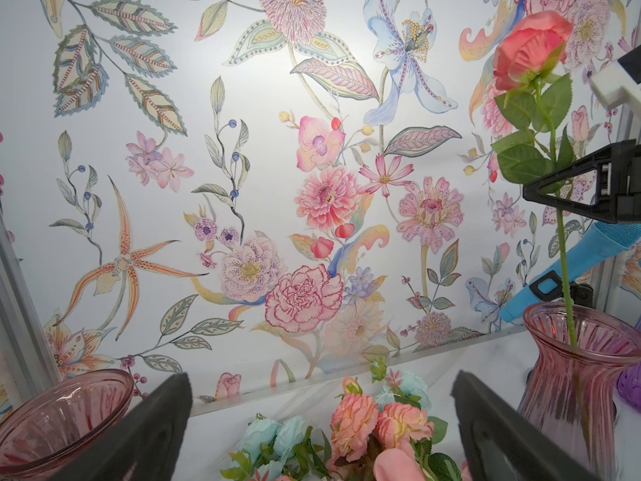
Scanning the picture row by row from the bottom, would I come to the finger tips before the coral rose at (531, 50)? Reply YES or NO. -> YES.
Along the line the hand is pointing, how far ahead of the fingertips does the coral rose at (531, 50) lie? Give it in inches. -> About 8.8 in along the axis.
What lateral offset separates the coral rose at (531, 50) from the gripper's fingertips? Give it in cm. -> Roughly 18.5 cm right.
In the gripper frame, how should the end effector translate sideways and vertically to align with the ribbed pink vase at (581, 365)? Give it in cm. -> To line the gripper up with the ribbed pink vase at (581, 365) in its own frame, it should move 25.1 cm right and 13.6 cm down.
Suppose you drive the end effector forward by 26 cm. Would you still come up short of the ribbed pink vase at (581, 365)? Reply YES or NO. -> NO
